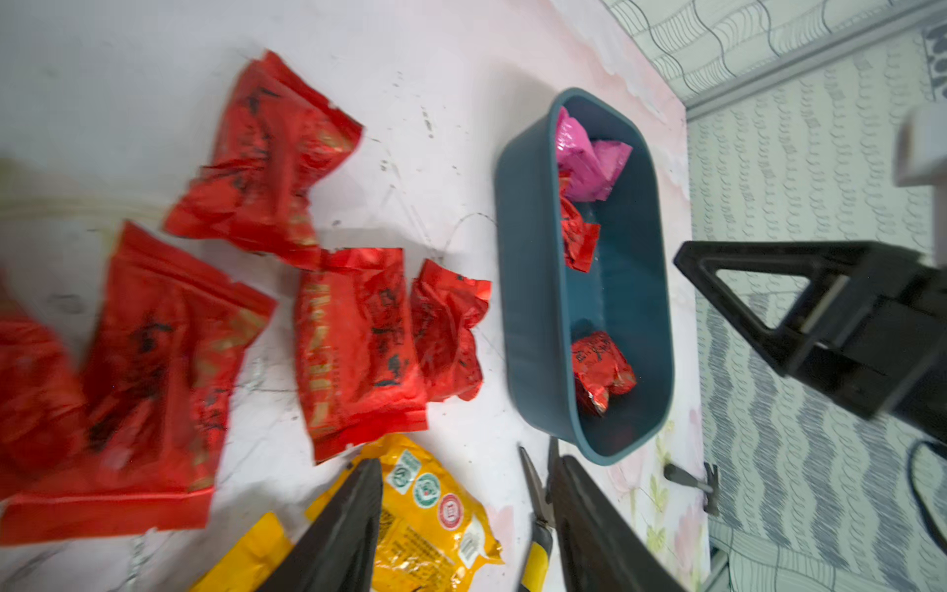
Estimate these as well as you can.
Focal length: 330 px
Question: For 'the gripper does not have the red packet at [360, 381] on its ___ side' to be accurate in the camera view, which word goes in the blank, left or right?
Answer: right

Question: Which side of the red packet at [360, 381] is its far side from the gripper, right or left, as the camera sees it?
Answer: left

